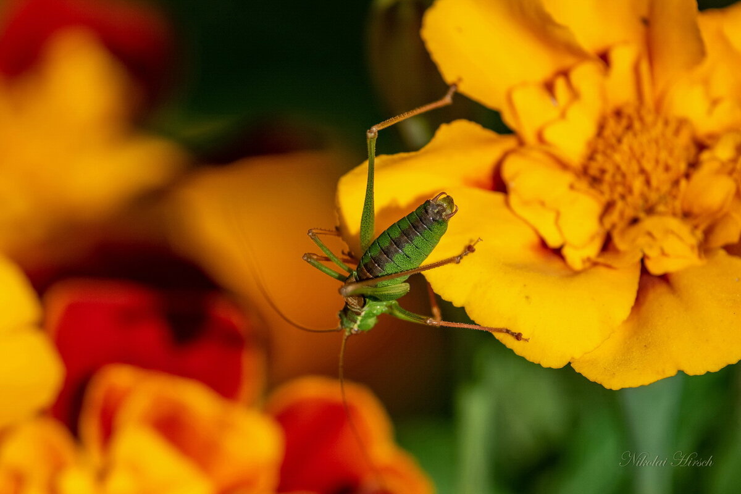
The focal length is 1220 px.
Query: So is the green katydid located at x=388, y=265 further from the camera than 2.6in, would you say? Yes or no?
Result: Yes
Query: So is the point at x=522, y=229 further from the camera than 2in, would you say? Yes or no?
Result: Yes
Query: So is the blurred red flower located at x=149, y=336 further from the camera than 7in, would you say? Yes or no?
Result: No
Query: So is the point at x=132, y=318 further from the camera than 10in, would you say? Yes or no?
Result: No
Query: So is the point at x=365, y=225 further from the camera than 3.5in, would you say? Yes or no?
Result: Yes
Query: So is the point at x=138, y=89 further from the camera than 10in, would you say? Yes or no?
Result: No
